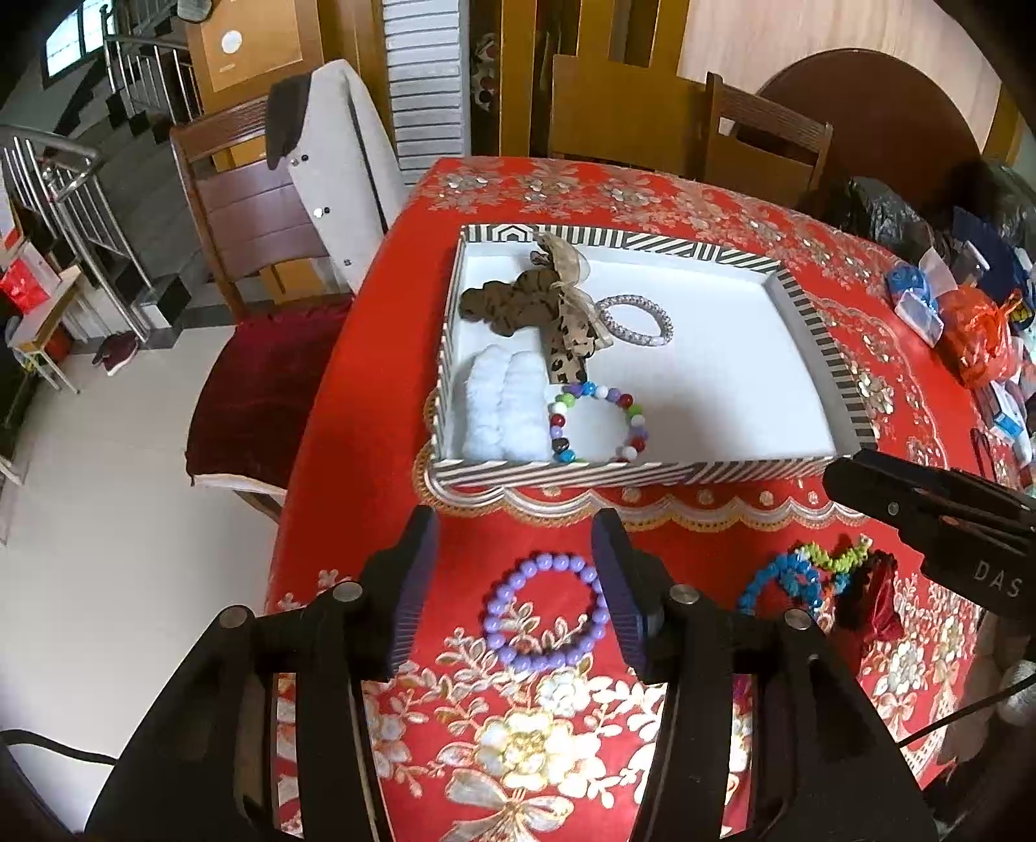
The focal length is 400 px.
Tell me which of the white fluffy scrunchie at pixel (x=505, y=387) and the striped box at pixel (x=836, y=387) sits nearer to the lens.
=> The nearer one is the white fluffy scrunchie.
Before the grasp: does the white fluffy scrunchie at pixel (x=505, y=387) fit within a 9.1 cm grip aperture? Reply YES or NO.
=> YES
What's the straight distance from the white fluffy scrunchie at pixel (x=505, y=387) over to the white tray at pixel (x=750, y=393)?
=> That's roughly 200 mm.
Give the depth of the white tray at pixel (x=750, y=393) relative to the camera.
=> The camera is 277 mm from the white tray at pixel (x=750, y=393).
